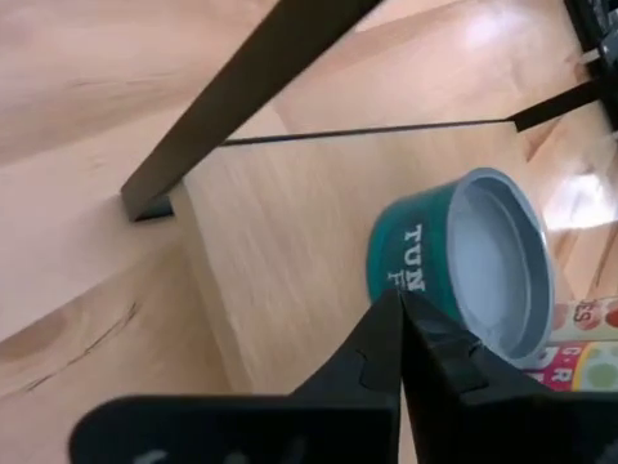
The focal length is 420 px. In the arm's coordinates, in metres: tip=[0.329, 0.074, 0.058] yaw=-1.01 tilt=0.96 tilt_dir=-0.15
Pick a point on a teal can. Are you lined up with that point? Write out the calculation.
Teal can: pixel (473, 208)
Where the gripper would land if lowered straight down: (334, 315)
Offset right in the picture ≈ 0.038 m
Offset up in the picture ≈ 0.038 m
Picture right, in the arm's axes = (cos(yaw), sin(yaw)) = (cos(-1.01), sin(-1.01)) = (0.532, -0.847)
Picture up, in the arm's axes = (-sin(yaw), cos(yaw)) = (0.847, 0.532)
Move = offset right * picture right + offset up * picture up = 0.038 * (0.532, -0.847) + 0.038 * (0.847, 0.532) = (0.052, -0.012) m
New position = tip + move = (0.329, 0.074) + (0.052, -0.012) = (0.381, 0.062) m
Distance to move = sqrt(0.052^2 + (-0.012)^2) = 0.053 m
Lined up (within 0.02 m)? 0.053 >= 0.02, so no
